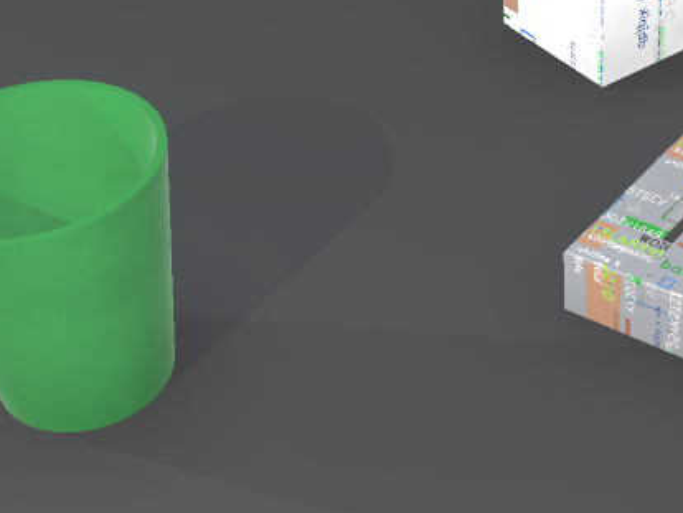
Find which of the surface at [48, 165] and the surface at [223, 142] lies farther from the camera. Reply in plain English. Looking at the surface at [48, 165] and the surface at [223, 142], the one further back is the surface at [223, 142].
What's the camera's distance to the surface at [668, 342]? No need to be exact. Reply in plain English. The distance between the camera and the surface at [668, 342] comes out to 20 inches.
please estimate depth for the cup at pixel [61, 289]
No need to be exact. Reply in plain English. As far as I can tell, the cup at pixel [61, 289] is 18 inches from the camera.
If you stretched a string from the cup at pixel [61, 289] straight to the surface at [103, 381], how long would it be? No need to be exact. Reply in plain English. The distance separating the cup at pixel [61, 289] and the surface at [103, 381] is roughly 2 inches.
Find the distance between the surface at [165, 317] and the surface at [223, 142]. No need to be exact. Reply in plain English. The 3D distance between the surface at [165, 317] and the surface at [223, 142] comes to 5 inches.
